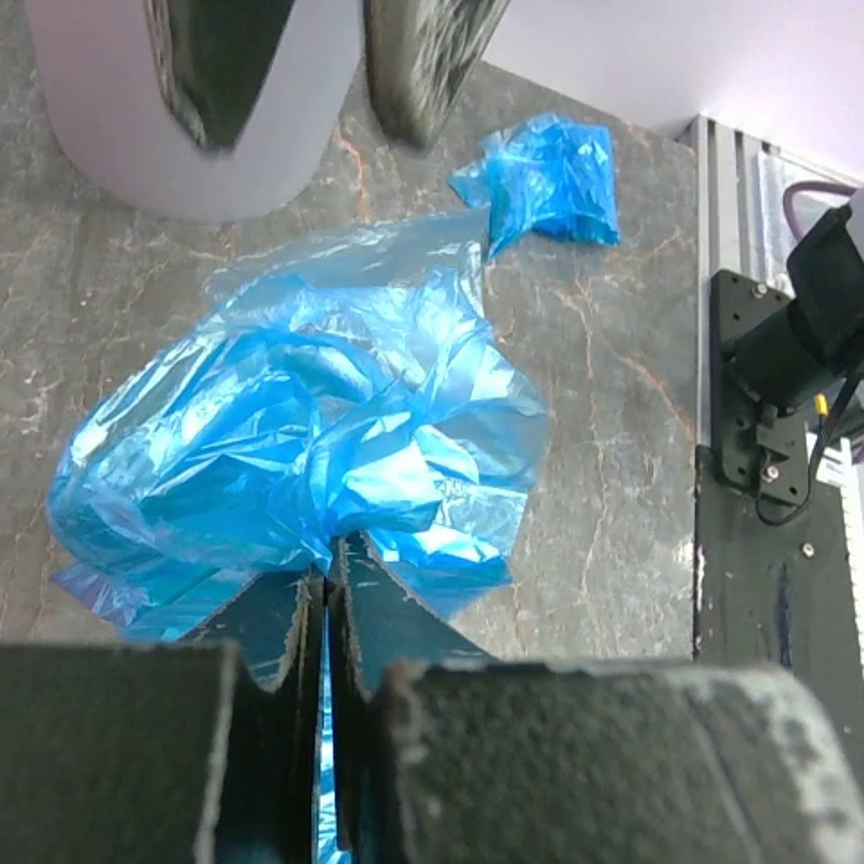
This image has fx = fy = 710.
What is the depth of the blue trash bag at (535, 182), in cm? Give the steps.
Actual size ≈ 12.7 cm
Edge pixels: (457, 191), (612, 175)
Size in pixels = √((612 - 457)² + (191 - 175)²) = 156 px
Distance = focal length · actual size / size in pixels = 710 · 12.7 / 156 = 57.8 cm
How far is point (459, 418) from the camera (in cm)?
14.8
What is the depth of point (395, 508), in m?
0.132
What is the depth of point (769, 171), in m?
0.665
